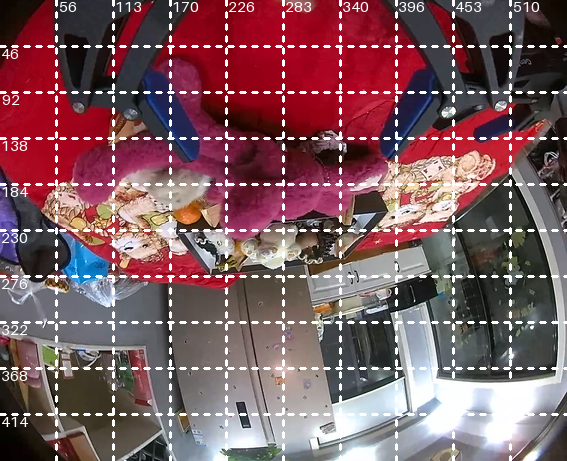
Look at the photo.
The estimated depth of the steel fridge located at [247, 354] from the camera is 108 cm.
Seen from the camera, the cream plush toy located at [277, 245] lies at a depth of 31 cm.
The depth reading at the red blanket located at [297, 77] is 15 cm.
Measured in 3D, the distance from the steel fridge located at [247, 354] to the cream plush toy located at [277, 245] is 107 cm.
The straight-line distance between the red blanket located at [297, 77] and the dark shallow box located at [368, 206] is 22 cm.
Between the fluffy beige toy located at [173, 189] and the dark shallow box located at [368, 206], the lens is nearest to the fluffy beige toy.
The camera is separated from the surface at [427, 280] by 180 cm.
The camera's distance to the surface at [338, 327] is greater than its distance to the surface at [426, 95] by 192 cm.
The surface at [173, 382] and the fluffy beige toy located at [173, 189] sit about 141 cm from each other.
